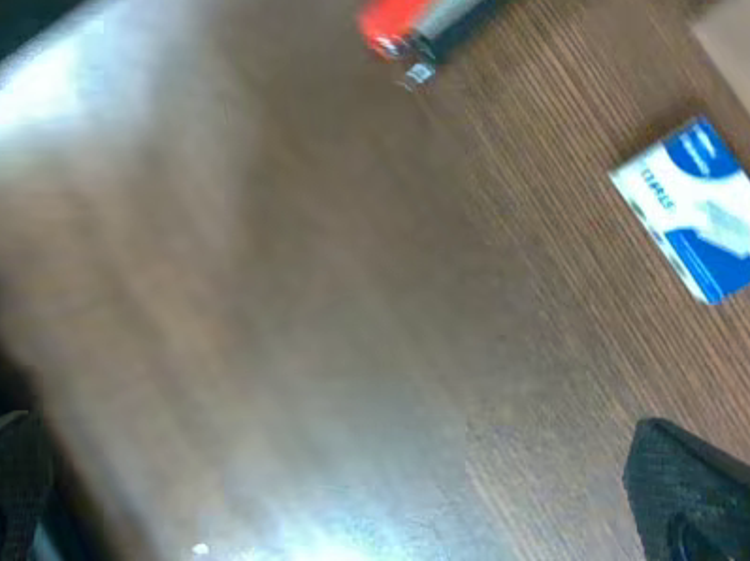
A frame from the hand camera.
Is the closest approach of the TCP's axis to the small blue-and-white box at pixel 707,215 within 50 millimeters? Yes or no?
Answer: no
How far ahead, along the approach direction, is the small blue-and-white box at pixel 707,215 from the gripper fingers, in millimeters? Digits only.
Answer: 106
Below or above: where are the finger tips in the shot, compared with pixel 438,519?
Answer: above
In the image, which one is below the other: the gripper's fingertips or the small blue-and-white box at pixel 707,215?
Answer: the gripper's fingertips
